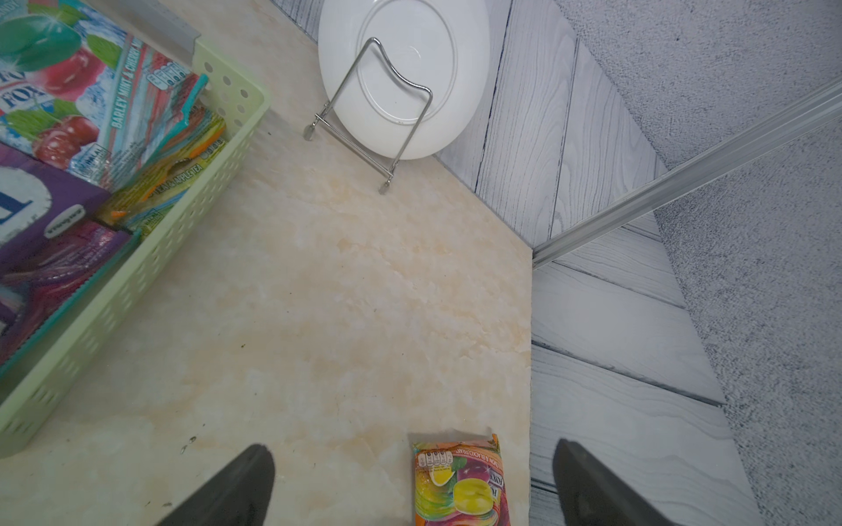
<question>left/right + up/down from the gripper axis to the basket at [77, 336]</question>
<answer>16 centimeters to the left and 0 centimeters up, then it's aligned.</answer>
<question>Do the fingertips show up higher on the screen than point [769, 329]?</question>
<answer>No.</answer>
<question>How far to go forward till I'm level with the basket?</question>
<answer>That'd be 5 centimeters.</answer>
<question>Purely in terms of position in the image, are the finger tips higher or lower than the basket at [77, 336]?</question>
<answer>In the image, the finger tips appear lower than the basket at [77, 336].</answer>
